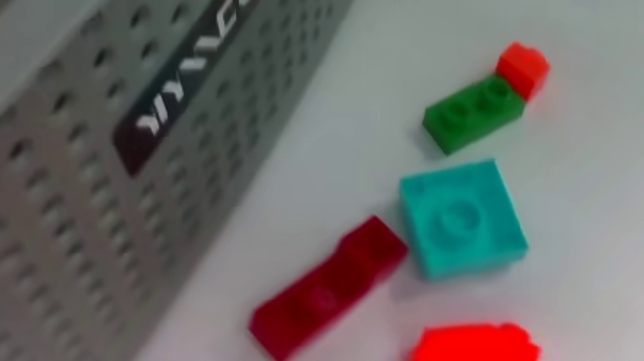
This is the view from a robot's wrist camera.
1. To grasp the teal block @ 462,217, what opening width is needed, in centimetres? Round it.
3
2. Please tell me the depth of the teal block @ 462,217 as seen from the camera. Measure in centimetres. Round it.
27
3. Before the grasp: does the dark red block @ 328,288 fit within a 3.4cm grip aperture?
yep
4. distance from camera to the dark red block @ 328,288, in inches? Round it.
10
